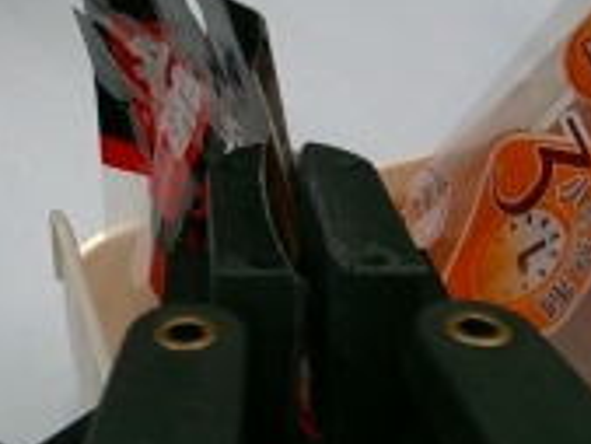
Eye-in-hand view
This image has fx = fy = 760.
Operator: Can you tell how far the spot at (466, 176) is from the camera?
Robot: Measured from the camera, the spot at (466, 176) is 22.0 cm away.
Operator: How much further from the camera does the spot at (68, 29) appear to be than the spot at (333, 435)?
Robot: In this image, the spot at (68, 29) is behind the spot at (333, 435) by roughly 28.1 cm.
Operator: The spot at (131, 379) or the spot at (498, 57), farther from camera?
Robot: Ranking the spot at (131, 379) and the spot at (498, 57) by depth, the farther comes out as the spot at (498, 57).
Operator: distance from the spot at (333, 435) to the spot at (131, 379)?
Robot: The 3D distance between the spot at (333, 435) and the spot at (131, 379) comes to 2.8 cm.
